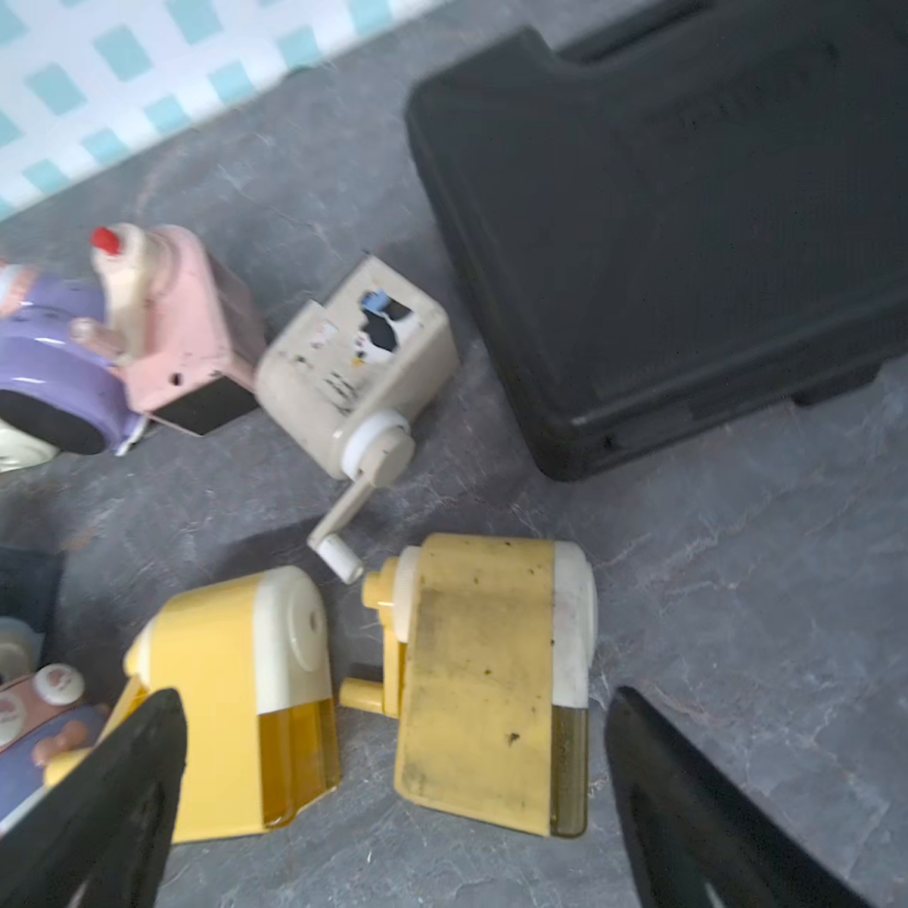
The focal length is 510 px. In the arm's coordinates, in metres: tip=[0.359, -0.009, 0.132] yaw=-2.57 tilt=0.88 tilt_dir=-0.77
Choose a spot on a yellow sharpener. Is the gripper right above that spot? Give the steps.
Yellow sharpener: at (494, 682)
Where the gripper would land: (464, 708)
Gap right in the image ≈ 0.010 m
Gap up in the image ≈ 0.007 m
Image right, in the arm's axes = (cos(yaw), sin(yaw)) = (cos(-2.57), sin(-2.57)) = (-0.841, -0.541)
Image up, in the arm's axes = (-sin(yaw), cos(yaw)) = (0.541, -0.841)
Move = gap right × image right + gap up × image up = 0.010 × (-0.841, -0.541) + 0.007 × (0.541, -0.841) = (-0.005, -0.011) m
Goal = tip + move = (0.359, -0.009) + (-0.005, -0.011) = (0.354, -0.020) m
Length of the move = √((-0.005)² + (-0.011)²) = 0.012 m
Lined up (within 0.02 m)? 0.012 < 0.02, so yes
